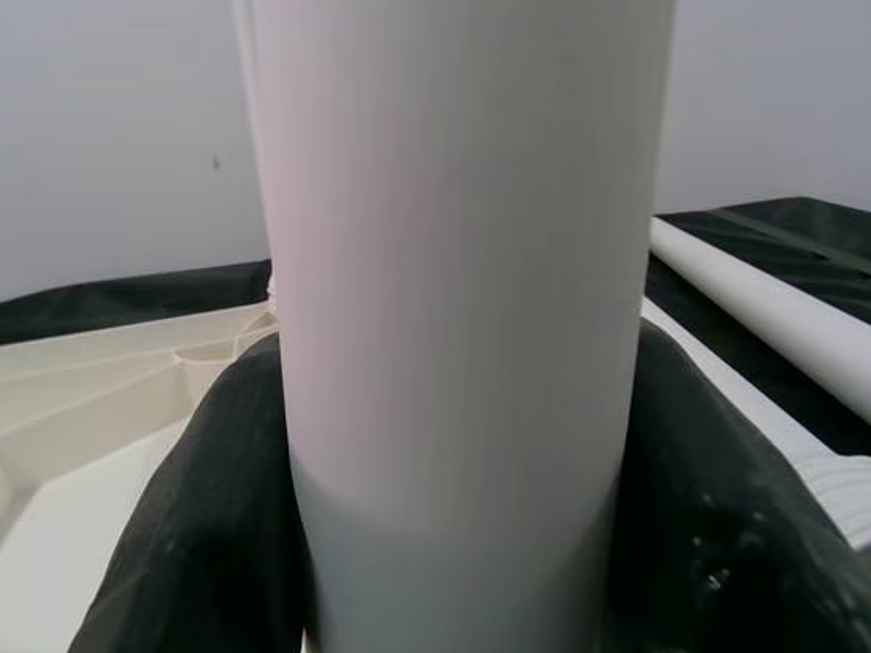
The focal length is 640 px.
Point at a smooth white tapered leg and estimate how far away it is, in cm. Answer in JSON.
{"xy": [460, 67], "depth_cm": 5.3}
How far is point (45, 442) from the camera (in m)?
0.31
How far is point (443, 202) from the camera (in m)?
0.05
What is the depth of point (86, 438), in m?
0.32
